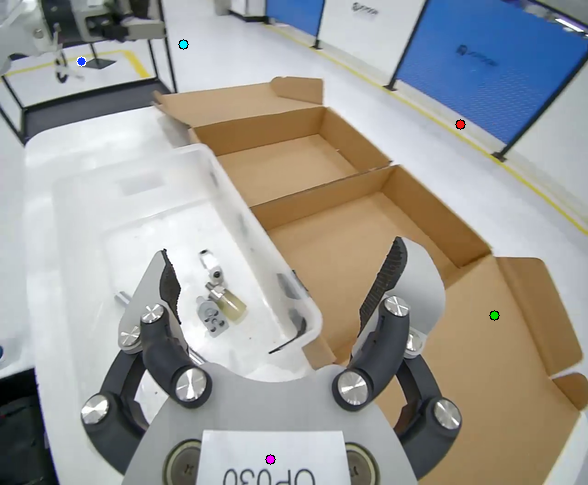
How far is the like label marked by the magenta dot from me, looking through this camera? 1.8 inches
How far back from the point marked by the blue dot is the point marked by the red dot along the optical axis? 20.5 inches
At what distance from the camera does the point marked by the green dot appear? 11.8 inches
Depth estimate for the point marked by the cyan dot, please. 93.2 inches
